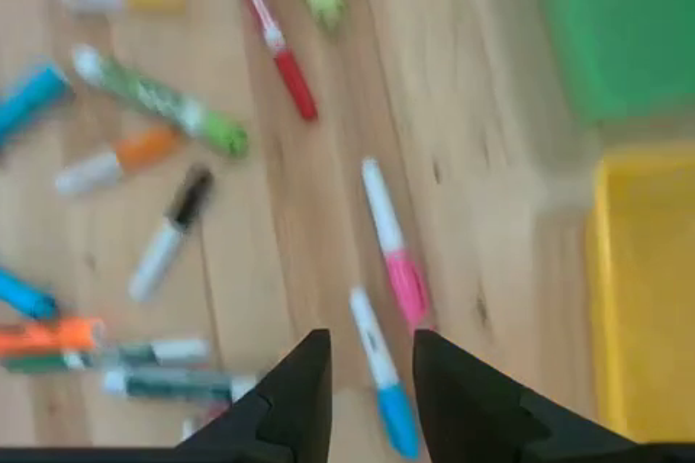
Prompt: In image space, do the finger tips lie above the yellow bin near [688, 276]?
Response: No.

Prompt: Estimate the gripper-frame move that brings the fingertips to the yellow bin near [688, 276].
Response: The hand-frame displacement from the fingertips to the yellow bin near [688, 276] is 15.9 centimetres right, 2.6 centimetres down and 10.8 centimetres forward.

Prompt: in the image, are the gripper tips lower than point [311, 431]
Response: No.

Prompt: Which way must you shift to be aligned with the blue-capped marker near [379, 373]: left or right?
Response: Right, I think.

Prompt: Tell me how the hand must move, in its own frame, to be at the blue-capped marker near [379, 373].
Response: Shift 1.6 centimetres right, 8.0 centimetres down and 10.9 centimetres forward.

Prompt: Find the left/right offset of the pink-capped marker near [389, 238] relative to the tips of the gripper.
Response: 2.2 centimetres right, more or less.

